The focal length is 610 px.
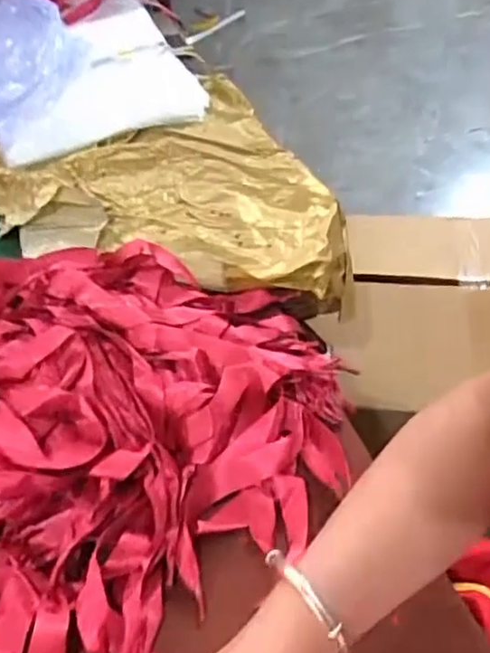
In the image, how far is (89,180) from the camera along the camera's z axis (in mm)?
683

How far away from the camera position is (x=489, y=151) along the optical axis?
1.578 m

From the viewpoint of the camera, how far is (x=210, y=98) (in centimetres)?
78.6

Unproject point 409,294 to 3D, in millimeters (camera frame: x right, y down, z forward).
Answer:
(228, -45, 851)

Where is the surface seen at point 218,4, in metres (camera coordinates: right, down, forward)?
(-0.103, -1.238, 2.290)

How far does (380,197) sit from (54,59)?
958mm

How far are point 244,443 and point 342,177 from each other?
4.090ft

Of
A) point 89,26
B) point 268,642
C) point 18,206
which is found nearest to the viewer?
point 268,642

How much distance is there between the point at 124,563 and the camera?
0.389 meters

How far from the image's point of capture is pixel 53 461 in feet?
1.322

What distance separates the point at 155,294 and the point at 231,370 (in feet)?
0.370

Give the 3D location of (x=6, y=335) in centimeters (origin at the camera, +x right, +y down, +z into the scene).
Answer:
(-18.4, 0.6, 46.9)

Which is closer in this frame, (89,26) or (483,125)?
(89,26)

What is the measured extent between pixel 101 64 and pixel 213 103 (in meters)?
0.190

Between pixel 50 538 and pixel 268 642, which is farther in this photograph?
pixel 50 538

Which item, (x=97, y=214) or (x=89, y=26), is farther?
(x=89, y=26)

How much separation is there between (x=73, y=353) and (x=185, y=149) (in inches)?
13.36

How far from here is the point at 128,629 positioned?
38.1 centimetres

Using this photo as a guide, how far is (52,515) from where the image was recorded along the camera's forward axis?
16.41 inches

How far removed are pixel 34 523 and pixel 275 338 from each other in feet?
0.743

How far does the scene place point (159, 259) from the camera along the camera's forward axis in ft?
1.708

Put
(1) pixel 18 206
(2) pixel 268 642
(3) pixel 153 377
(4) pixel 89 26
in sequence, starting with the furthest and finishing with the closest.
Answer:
1. (4) pixel 89 26
2. (1) pixel 18 206
3. (3) pixel 153 377
4. (2) pixel 268 642

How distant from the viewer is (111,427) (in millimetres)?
428
